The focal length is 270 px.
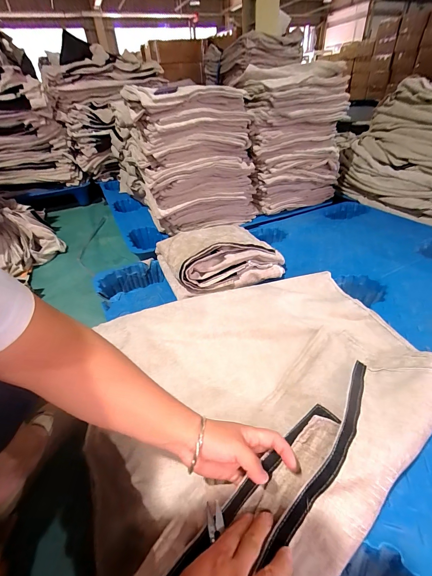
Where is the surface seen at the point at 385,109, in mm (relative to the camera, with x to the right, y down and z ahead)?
(722, -759, 1131)

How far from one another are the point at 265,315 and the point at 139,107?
0.785 m

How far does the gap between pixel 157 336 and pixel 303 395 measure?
12.86 inches

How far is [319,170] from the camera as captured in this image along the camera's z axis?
44.34 inches

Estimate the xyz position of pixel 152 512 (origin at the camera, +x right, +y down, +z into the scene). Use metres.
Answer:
(-0.085, 0.302, 0.357)

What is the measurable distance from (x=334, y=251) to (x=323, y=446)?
0.694 metres

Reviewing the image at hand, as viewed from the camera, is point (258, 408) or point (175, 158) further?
point (175, 158)

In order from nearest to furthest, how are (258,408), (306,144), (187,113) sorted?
(258,408), (187,113), (306,144)

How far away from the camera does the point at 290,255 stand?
3.005 ft

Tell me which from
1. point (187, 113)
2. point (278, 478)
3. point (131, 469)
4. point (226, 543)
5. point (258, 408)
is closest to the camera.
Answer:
point (226, 543)

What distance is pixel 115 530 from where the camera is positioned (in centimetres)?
38.3

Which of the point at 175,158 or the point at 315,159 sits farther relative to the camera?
the point at 315,159

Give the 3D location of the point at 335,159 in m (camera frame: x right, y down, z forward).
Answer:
(0.505, -0.541, 1.118)

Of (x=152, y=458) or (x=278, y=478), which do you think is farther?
(x=152, y=458)

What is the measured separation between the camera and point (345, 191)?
1.299 meters

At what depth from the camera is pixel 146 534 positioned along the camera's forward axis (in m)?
0.347

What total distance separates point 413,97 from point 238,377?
130.8cm

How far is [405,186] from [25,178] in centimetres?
203.7

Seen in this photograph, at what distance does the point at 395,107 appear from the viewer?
1.099 m

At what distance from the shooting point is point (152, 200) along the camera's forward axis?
1060 millimetres

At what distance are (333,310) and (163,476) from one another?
50.2 centimetres

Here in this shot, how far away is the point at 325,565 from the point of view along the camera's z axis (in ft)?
1.001

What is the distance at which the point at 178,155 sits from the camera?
933 millimetres
